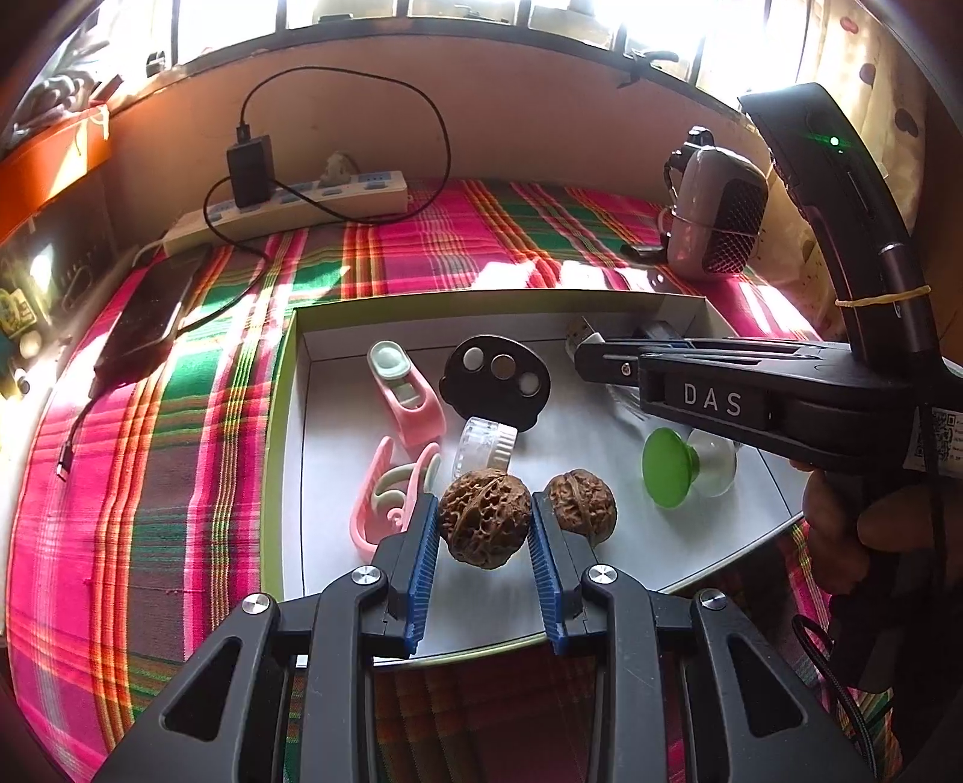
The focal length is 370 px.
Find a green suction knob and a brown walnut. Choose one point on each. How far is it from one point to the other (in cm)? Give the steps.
Green suction knob: pixel (670, 463), depth ≈ 13.6 cm
Brown walnut: pixel (486, 506), depth ≈ 10.9 cm
Gap in the image plane ≈ 7.5 cm
Depth gap = 13.6 - 10.9 = 2.7 cm
Total distance = √(gap in the image plane² + depth gap²) = √(7.5² + 2.7²) = 8.0 cm
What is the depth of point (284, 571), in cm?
9.8
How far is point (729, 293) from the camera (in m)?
0.302
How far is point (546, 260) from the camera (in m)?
0.266
